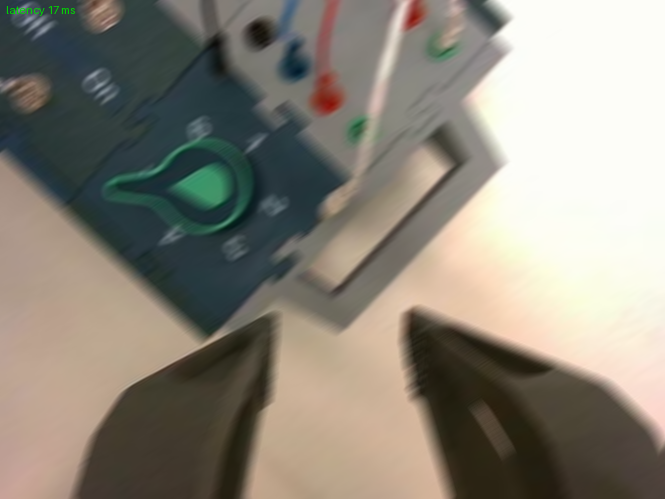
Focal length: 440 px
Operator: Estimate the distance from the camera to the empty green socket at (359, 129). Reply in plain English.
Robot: Roughly 0.217 m.
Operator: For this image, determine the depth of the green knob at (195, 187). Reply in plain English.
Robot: Approximately 0.197 m.
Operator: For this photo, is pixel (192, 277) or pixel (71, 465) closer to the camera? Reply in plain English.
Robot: Pixel (192, 277).
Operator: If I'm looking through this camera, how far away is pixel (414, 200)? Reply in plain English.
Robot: 0.309 m from the camera.
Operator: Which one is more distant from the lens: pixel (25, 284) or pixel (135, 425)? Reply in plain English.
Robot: Pixel (25, 284) sits farther back.
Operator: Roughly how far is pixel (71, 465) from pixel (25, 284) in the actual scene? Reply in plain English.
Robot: It's about 0.137 m.
